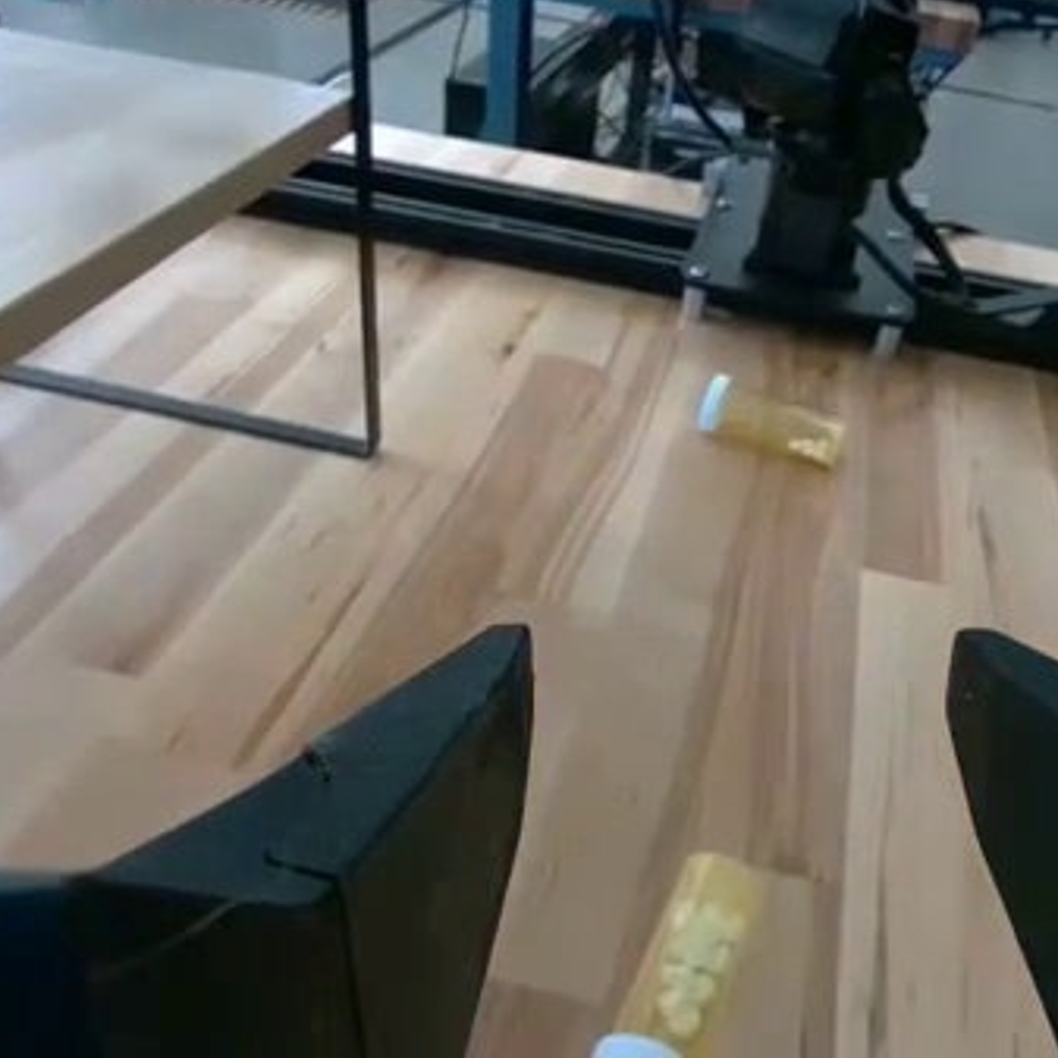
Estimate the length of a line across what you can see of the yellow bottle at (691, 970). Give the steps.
Actual span ≈ 2.2 cm
Endpoints: (647, 950), (726, 987)
Span in pixels = √((726 - 647)² + (987 - 950)²) = 87 px
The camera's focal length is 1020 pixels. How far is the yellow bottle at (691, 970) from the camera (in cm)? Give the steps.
Distance = focal length · actual span / span in pixels = 1020 · 2.2 / 87 = 25.8 cm
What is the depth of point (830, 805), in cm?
30.7
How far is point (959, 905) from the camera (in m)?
0.28
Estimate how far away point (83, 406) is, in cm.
42.1
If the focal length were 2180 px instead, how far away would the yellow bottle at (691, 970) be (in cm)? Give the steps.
Distance = focal length · actual span / span in pixels = 2180 · 2.2 / 87 = 55.1 cm
